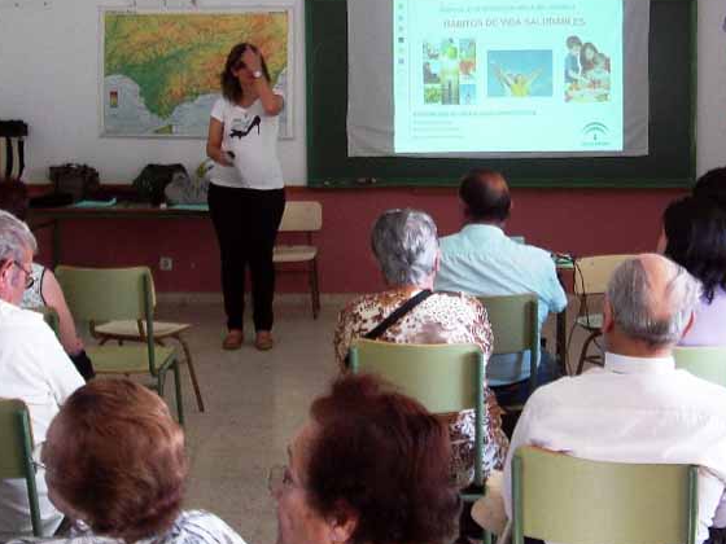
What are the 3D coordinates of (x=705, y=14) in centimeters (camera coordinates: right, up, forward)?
(208, 156, 736)

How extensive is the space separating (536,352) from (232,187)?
10.1 feet

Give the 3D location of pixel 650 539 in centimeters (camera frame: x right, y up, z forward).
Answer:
(54, -50, 233)

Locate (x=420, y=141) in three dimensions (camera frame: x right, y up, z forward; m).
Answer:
(0.36, 0.81, 7.57)

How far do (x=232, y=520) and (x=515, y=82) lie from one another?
4.05m

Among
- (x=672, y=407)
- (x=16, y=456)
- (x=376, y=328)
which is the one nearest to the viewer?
(x=672, y=407)

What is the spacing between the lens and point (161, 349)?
194 inches

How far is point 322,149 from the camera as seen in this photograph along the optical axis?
7.63 meters

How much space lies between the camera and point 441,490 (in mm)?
1551

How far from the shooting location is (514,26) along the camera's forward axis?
741cm

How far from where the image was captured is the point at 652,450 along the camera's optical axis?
2.41 m

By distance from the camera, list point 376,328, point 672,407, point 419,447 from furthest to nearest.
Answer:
point 376,328 → point 672,407 → point 419,447

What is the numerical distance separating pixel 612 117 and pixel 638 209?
0.60m

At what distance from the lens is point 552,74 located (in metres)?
7.42

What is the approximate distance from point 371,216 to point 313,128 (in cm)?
66

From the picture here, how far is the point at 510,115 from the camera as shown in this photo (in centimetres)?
750

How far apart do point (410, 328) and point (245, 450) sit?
1.74m

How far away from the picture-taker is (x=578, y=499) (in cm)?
232

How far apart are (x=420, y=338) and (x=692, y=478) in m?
1.27

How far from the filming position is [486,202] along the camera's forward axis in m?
4.37

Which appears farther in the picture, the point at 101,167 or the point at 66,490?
the point at 101,167

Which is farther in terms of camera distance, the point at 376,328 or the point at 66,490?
the point at 376,328

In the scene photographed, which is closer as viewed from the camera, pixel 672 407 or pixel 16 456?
pixel 672 407
